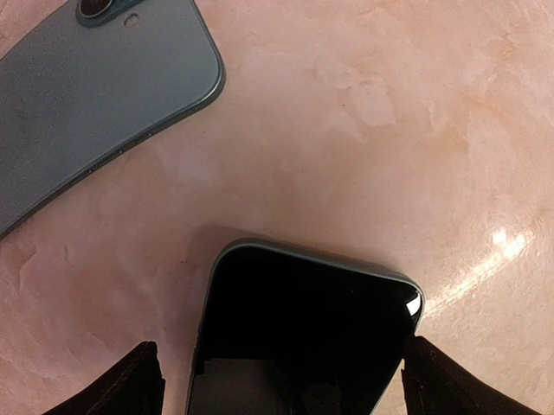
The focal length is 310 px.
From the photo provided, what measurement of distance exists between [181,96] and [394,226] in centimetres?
8.1

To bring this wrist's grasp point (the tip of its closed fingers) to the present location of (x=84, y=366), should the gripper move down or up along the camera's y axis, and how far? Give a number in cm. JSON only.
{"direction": "down", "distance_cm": 2.1}

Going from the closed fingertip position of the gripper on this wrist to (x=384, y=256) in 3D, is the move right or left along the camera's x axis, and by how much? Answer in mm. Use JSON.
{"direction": "right", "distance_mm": 36}

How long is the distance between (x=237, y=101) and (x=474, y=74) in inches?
3.55

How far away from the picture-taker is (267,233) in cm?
9.9

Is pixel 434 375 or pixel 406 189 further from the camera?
pixel 406 189

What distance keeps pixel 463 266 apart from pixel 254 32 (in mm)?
114

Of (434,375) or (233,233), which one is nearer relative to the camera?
(434,375)

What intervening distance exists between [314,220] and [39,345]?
0.141m

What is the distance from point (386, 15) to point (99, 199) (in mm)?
123

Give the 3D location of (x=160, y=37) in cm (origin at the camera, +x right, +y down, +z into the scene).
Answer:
(-3.8, -5.6, 8.5)

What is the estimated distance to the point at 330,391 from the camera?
0.101 meters

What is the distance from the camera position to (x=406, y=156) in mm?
96

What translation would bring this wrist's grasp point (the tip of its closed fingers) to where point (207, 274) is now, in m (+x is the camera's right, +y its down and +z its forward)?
(-0.025, -0.028, 0.006)

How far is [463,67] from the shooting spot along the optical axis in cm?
9.2

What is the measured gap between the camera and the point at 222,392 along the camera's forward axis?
103 mm

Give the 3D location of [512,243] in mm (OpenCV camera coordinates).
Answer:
(98, 15, 100)

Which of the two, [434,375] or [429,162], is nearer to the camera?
[434,375]

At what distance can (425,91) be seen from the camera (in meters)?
0.094

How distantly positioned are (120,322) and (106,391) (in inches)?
1.79

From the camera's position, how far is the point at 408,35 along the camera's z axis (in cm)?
9.1

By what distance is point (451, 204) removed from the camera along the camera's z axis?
9.8cm

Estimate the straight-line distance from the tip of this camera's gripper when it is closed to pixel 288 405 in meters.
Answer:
0.028

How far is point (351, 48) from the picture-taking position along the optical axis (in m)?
0.092

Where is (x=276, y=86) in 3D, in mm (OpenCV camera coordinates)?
(0, -39, 94)
